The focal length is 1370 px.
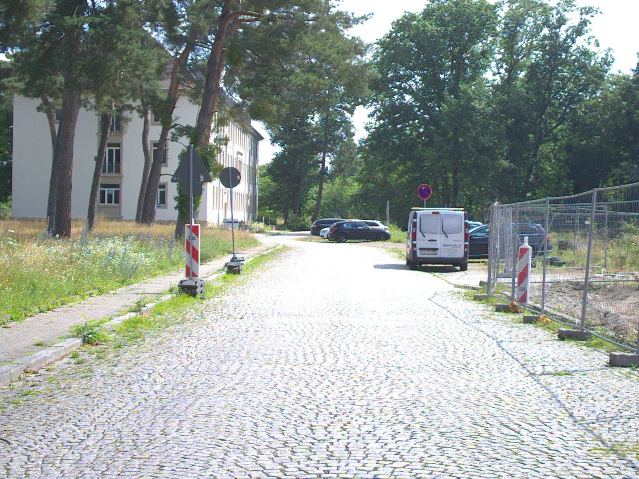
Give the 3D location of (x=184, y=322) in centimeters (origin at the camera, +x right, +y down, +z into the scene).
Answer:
(-202, 124, 2048)

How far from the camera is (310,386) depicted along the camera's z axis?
480 inches

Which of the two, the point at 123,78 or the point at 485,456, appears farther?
the point at 123,78

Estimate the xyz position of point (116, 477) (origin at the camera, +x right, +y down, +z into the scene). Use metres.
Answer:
(-1.18, 1.37, 7.94)

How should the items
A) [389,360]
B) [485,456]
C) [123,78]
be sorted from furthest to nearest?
1. [123,78]
2. [389,360]
3. [485,456]

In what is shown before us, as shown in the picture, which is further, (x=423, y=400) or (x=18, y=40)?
(x=18, y=40)

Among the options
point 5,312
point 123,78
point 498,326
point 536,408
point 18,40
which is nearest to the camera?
point 536,408

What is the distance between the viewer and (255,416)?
10.2m

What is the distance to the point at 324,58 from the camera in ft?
198

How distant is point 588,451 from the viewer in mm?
8990

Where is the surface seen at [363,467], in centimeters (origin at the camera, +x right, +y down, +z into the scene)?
(26, 136, 825)

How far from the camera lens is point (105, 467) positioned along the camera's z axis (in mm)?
8240

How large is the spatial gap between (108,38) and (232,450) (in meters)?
42.4

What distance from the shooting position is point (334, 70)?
185 feet

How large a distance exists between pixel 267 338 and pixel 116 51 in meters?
34.0

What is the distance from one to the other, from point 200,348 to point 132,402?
475cm

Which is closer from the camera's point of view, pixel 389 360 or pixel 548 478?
pixel 548 478

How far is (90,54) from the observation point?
4957cm

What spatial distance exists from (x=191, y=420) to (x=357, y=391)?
90.9 inches

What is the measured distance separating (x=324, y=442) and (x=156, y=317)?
40.4 feet

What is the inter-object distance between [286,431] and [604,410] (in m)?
2.99

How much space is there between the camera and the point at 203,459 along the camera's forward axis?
858 centimetres

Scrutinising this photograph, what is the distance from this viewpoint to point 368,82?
191ft
